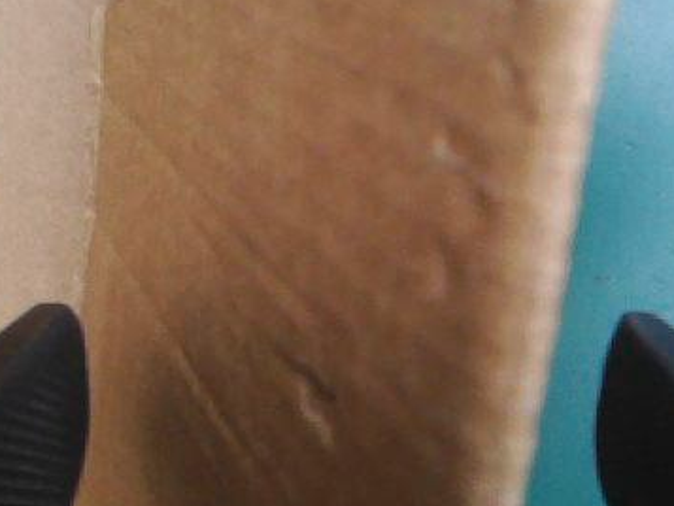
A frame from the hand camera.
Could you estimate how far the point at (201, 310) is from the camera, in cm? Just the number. 11.8
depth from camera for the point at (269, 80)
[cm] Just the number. 9.9
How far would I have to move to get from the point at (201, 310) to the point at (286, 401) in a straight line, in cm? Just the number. 2.3
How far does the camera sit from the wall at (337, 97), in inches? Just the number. 3.5
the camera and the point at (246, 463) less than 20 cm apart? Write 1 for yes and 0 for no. 1
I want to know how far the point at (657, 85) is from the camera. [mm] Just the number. 153
